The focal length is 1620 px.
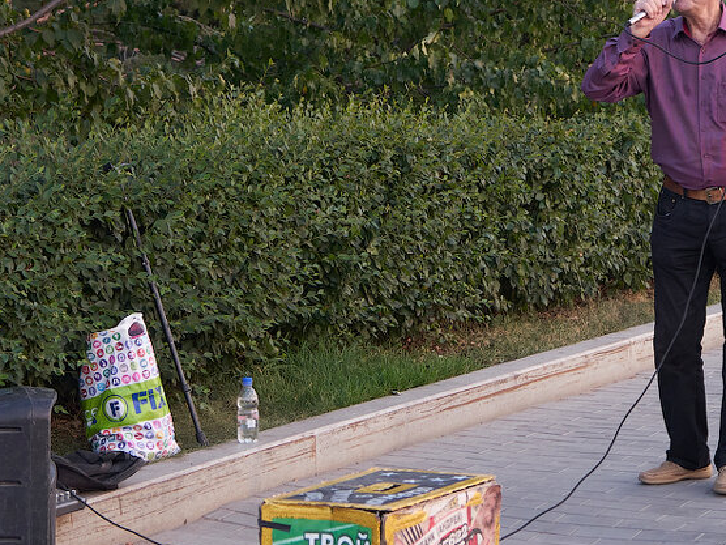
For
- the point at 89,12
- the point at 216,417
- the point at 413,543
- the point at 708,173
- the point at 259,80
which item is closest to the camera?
the point at 413,543

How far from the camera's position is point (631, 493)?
6.42 metres

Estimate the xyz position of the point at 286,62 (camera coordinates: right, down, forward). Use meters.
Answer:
(-0.52, -1.42, 10.97)

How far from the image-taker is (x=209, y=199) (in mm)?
7141

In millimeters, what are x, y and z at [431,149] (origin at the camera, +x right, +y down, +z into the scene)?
(359, -642, 8466)

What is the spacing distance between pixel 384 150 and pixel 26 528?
12.1 feet

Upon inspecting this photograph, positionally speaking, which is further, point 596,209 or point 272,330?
point 596,209

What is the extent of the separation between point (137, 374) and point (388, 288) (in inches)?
84.1

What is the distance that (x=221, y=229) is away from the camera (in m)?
7.19

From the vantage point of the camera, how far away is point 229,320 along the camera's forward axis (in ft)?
23.7

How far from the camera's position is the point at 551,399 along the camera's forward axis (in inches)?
321

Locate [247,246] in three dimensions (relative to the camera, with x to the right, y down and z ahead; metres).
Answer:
(-0.52, -0.12, 7.40)

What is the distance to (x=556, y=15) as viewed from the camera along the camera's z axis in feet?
37.4

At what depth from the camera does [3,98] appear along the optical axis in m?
8.72

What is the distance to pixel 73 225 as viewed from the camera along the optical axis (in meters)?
6.39

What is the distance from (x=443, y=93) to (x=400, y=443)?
4.30 metres

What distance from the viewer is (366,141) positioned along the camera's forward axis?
8.22 meters

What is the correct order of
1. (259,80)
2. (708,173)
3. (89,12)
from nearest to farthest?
(708,173) < (89,12) < (259,80)

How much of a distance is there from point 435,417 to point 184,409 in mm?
1120

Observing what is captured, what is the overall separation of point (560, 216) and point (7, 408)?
5.02m

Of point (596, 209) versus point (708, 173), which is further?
point (596, 209)

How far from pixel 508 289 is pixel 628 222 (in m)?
1.08

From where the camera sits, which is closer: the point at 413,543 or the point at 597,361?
the point at 413,543
